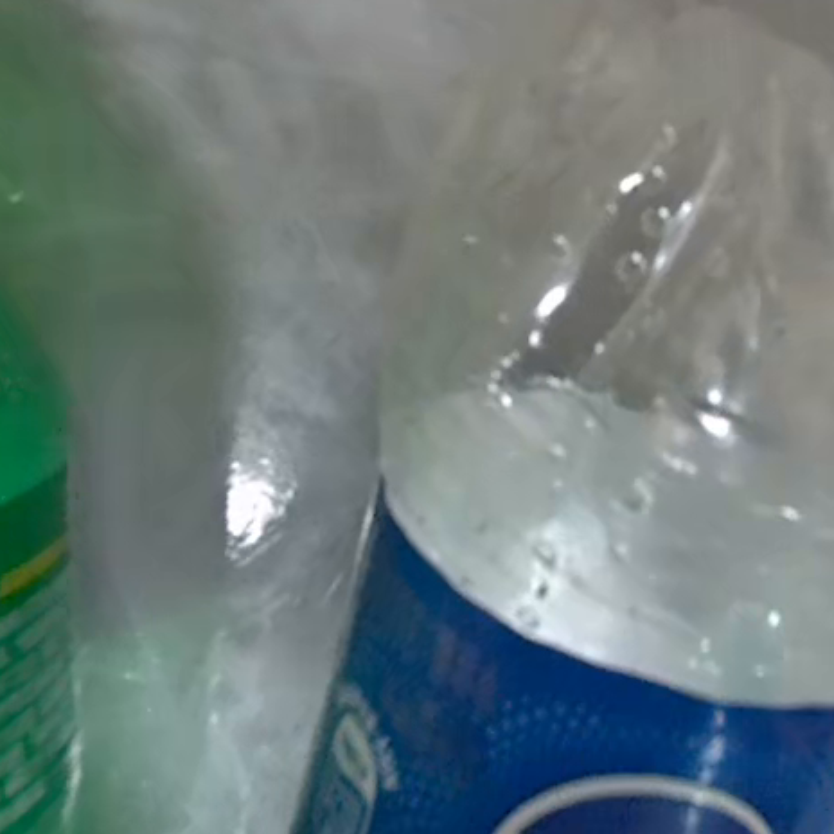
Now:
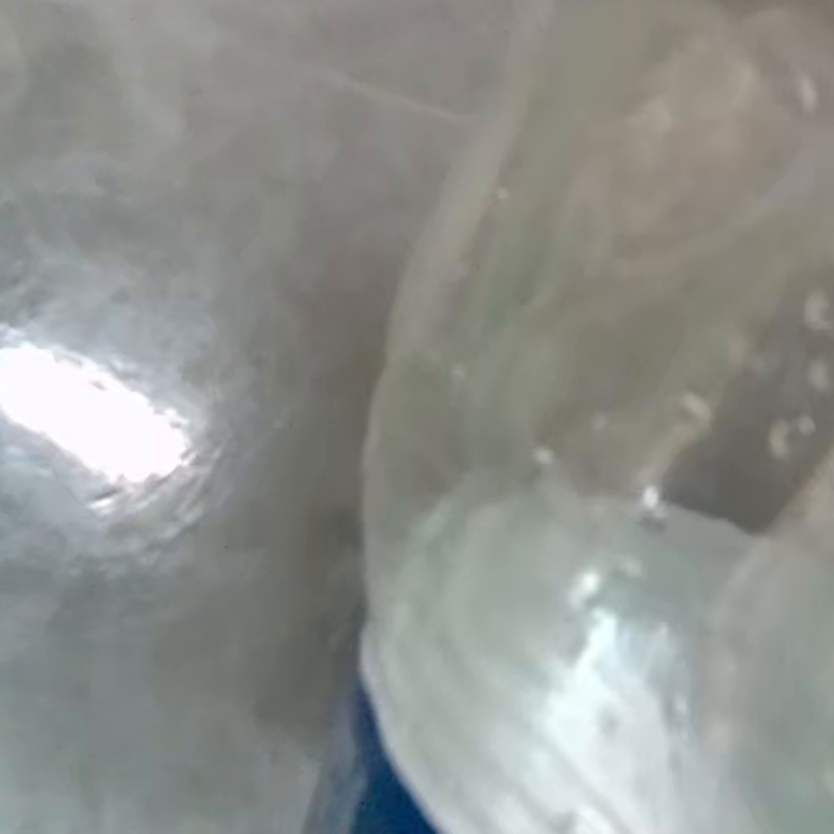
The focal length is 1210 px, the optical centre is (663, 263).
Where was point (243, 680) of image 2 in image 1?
hidden
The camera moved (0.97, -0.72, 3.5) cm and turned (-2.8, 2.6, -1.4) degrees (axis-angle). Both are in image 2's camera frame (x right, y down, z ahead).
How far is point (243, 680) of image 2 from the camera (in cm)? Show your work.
Match in image 1: hidden, so can't triangulate
Depth ~ 12.1 cm
